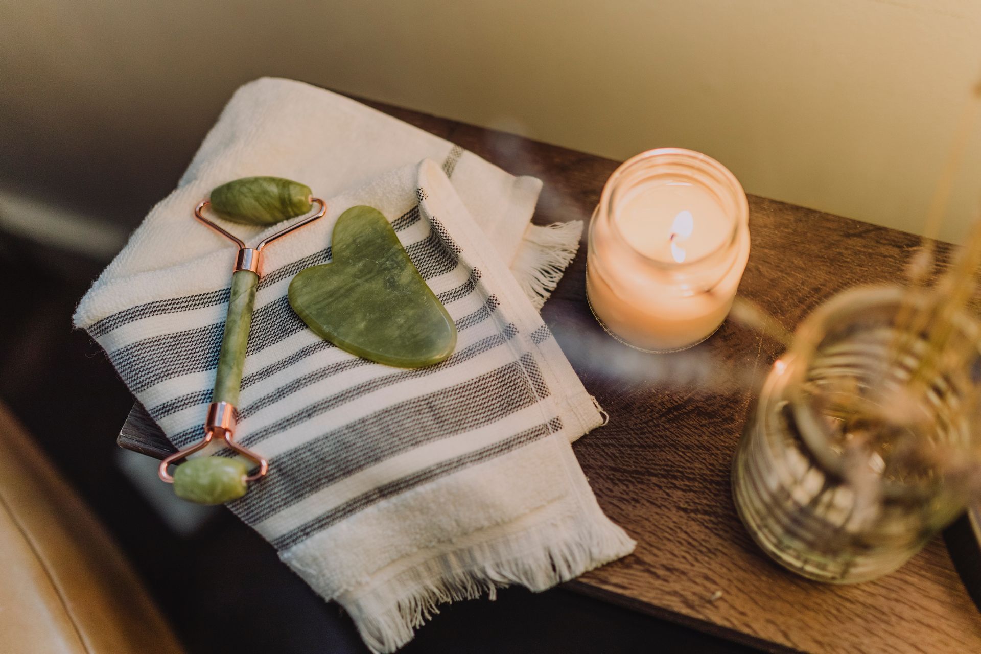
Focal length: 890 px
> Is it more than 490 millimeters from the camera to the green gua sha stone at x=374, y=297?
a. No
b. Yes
a.
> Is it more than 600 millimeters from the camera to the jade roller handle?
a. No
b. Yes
a.
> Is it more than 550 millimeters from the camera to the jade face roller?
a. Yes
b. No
b.
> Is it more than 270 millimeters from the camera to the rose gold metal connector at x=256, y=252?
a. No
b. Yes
b.
